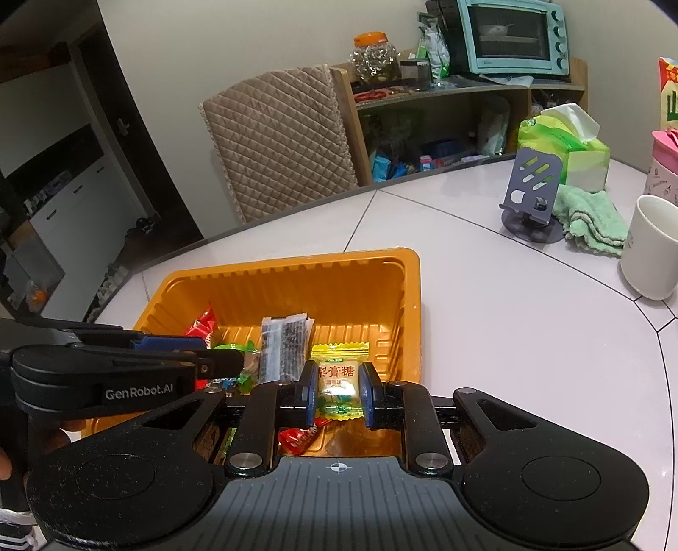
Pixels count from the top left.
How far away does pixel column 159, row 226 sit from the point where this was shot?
Depth: 2612mm.

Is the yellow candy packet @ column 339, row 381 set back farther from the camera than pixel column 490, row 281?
no

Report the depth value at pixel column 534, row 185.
290mm, roughly.

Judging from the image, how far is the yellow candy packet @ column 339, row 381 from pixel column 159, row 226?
Approximately 3076mm.

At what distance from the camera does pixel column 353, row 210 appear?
Its depth is about 452mm.

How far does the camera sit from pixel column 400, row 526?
It's roughly 40mm from the lens.

